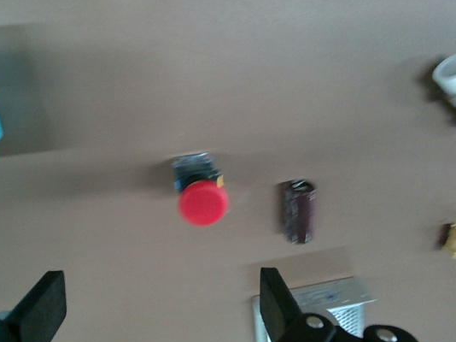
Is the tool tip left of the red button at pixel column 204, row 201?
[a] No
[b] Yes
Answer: b
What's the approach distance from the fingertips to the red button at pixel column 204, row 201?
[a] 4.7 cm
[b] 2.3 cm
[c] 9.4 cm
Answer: c
